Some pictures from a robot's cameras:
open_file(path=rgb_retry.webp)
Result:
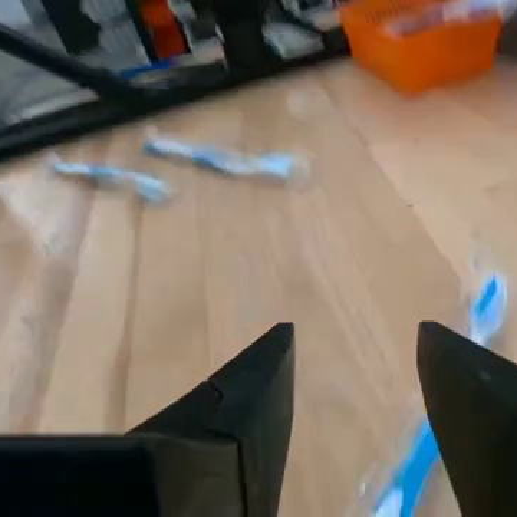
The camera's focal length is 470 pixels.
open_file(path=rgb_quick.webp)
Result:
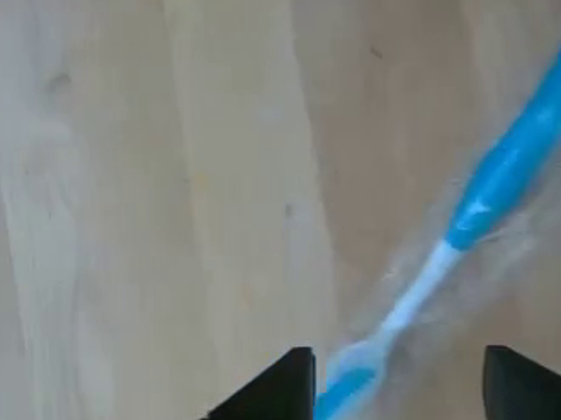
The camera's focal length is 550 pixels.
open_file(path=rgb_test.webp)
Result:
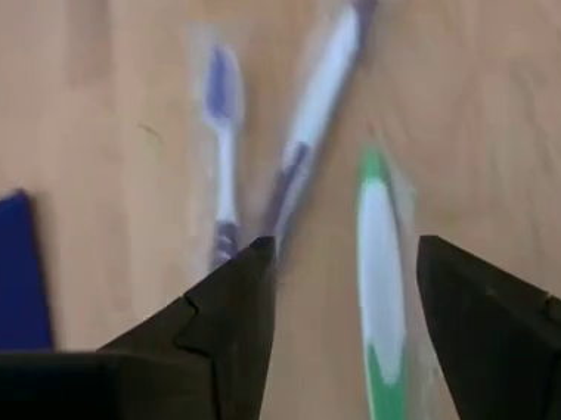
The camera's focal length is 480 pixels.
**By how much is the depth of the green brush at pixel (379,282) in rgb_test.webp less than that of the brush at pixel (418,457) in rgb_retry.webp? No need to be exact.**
33 mm

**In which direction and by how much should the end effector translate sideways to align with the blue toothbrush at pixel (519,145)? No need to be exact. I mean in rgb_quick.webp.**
right 31 mm

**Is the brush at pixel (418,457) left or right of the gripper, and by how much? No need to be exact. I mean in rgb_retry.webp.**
right 33 mm

